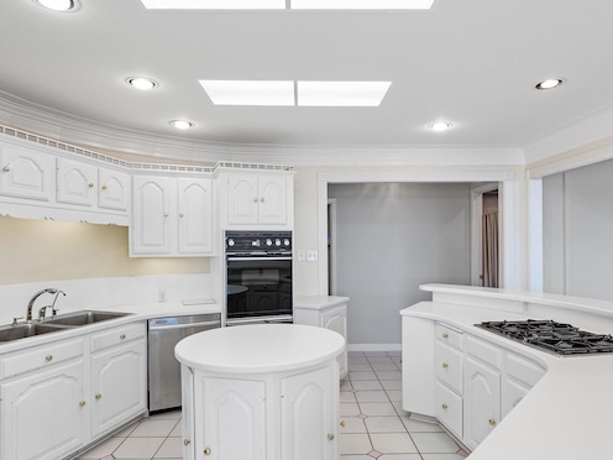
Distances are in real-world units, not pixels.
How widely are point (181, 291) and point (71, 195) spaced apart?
1446mm

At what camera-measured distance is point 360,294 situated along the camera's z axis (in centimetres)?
525

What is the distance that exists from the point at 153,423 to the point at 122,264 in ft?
4.75

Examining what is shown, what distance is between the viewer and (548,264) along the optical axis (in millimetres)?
4305

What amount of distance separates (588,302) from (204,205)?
3.14 m

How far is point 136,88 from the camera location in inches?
105

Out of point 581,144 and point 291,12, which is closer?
point 291,12

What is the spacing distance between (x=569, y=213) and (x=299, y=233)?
2926mm

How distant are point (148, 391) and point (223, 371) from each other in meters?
1.91

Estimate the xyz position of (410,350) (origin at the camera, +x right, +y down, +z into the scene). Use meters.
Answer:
(0.85, 0.99, 3.14)

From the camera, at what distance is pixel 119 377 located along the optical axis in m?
2.91

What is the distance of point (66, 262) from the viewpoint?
3.19 meters

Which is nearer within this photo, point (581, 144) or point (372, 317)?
point (581, 144)

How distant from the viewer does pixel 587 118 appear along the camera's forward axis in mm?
3272

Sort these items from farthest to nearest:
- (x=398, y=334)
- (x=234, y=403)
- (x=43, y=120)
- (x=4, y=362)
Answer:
(x=398, y=334) > (x=43, y=120) > (x=4, y=362) > (x=234, y=403)

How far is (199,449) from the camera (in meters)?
1.80

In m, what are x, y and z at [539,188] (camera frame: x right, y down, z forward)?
(2.56, -0.45, 4.27)

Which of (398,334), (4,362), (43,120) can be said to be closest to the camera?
(4,362)

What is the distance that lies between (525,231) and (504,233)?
0.22 m

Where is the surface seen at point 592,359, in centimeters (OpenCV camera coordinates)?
(129, 58, 173)

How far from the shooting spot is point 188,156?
13.2ft

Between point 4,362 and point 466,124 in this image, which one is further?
point 466,124

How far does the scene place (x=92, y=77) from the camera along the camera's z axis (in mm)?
2480
